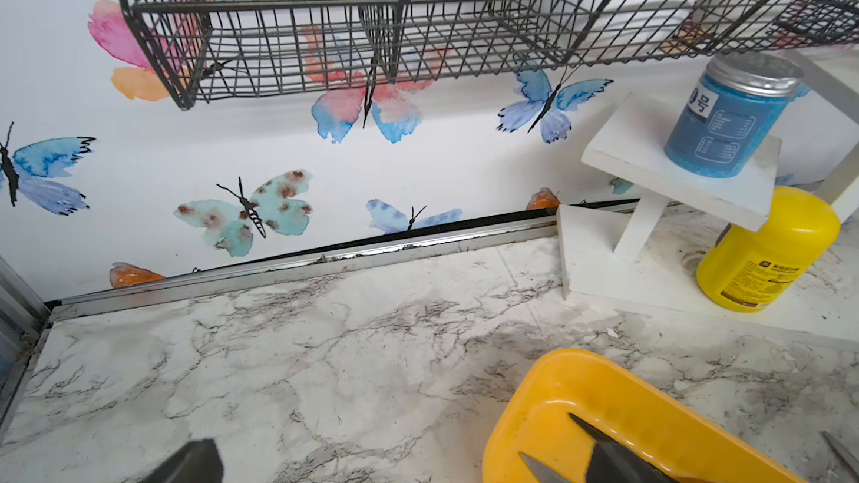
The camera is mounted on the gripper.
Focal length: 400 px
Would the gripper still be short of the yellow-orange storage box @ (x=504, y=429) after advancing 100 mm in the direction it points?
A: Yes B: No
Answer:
A
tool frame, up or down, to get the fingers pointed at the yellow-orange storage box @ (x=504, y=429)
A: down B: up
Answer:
A
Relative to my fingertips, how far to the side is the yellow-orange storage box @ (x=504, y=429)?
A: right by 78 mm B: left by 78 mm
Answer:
A
